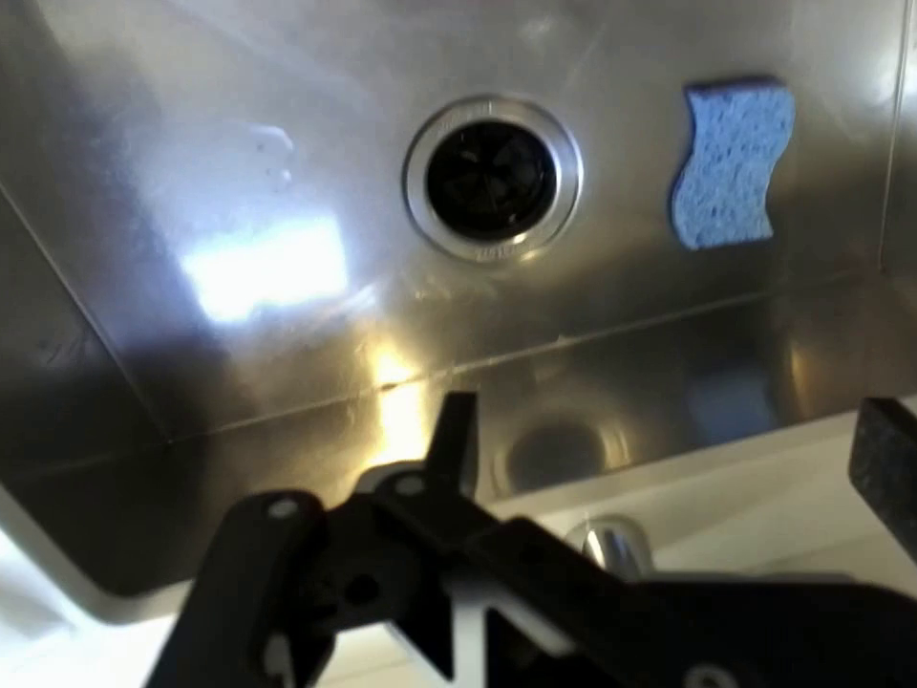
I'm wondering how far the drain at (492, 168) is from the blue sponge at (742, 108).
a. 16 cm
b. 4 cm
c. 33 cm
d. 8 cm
a
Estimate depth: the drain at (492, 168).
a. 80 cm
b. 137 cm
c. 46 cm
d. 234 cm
c
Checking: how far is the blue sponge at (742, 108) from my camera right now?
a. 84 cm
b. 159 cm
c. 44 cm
c
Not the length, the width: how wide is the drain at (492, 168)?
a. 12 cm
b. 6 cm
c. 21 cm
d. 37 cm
a
